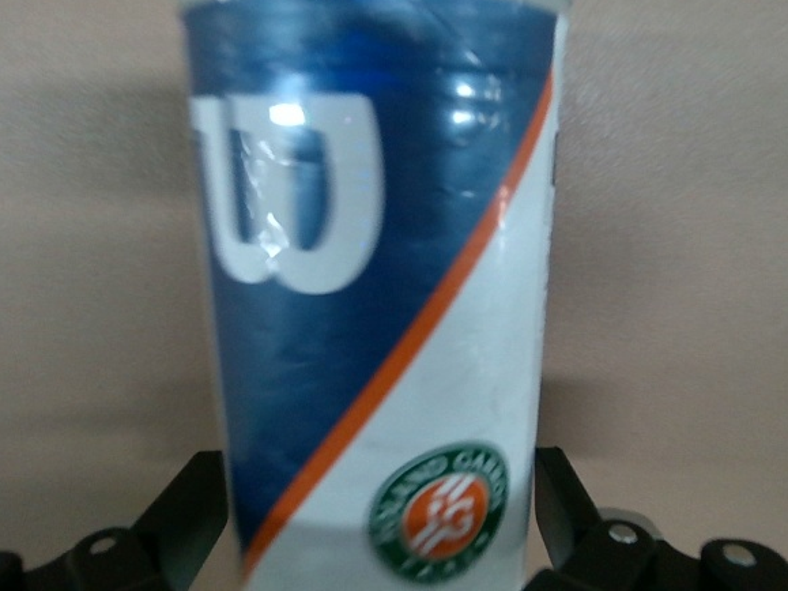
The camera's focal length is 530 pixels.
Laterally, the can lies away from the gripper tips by 0.5 centimeters right.
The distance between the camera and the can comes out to 8.9 centimeters.
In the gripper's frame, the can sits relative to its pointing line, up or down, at 6.6 centimeters up.
